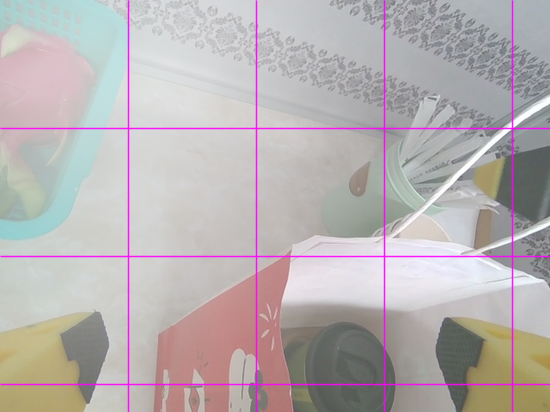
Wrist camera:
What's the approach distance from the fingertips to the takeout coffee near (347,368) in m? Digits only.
0.13
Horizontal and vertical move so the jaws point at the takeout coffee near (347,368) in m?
0.06 to the right and 0.17 down
